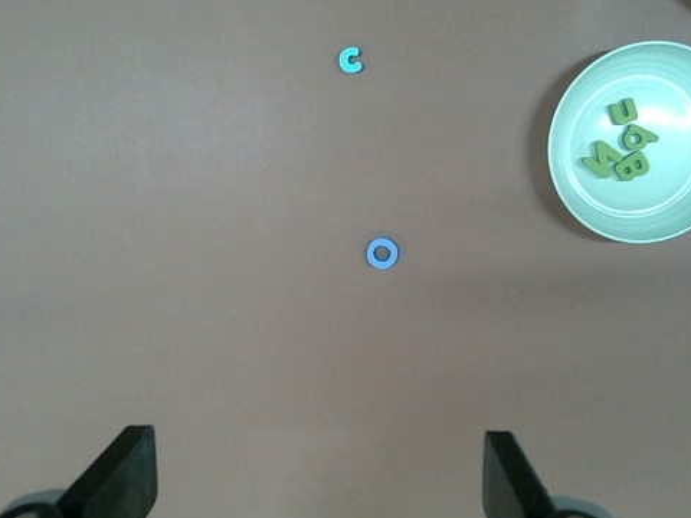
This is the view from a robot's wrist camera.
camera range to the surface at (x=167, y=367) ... 64 cm.
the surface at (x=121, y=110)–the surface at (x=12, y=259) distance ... 21 cm.
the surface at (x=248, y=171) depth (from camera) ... 59 cm.
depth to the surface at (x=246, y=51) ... 57 cm.
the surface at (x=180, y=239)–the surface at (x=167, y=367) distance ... 15 cm.
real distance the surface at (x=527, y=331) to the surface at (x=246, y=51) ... 42 cm.
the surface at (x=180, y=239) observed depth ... 61 cm.
